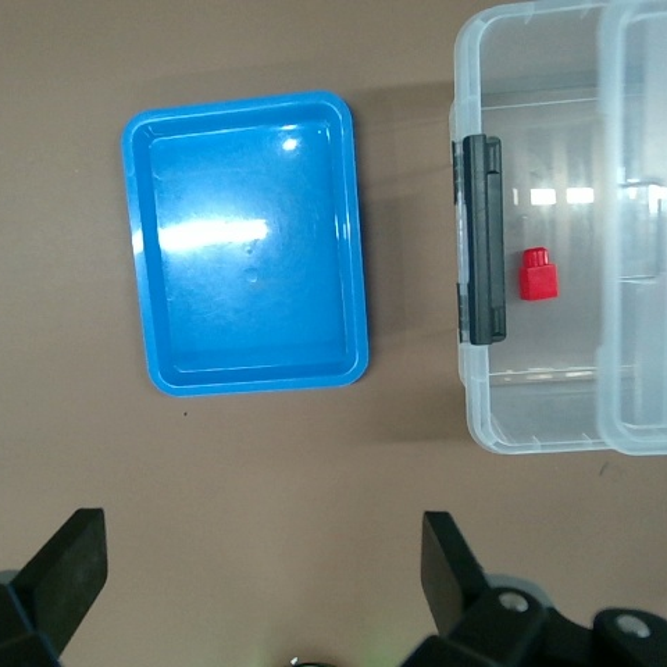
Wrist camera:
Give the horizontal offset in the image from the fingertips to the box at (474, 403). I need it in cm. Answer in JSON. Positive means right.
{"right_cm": 16.9}
